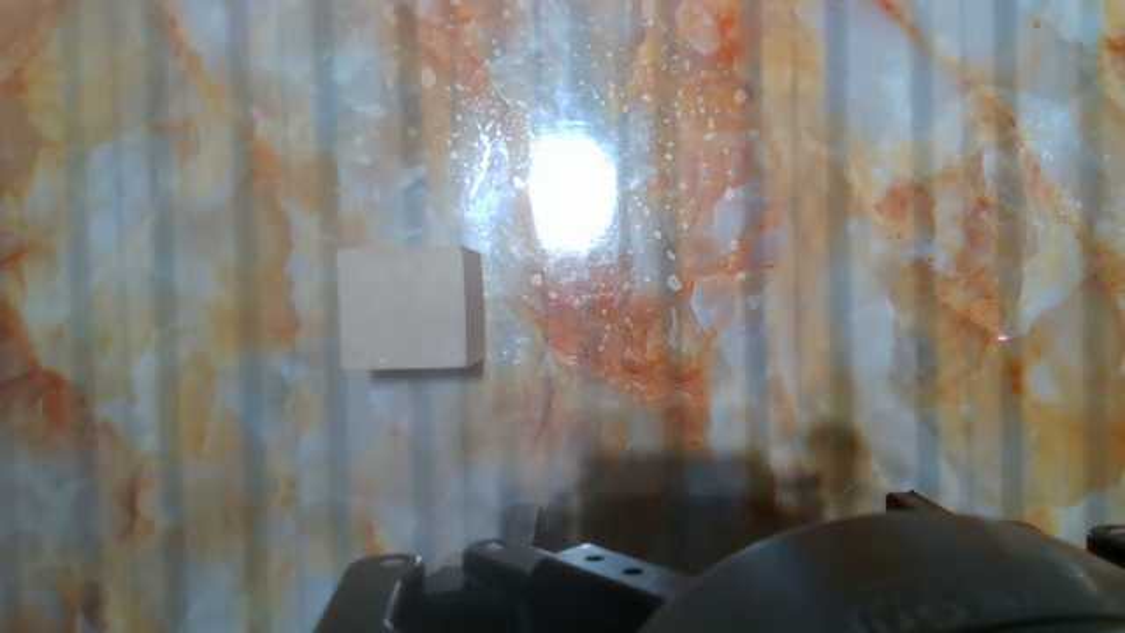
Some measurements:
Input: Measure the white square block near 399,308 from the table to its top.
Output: 6.2 cm
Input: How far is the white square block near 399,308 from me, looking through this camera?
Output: 36.8 cm
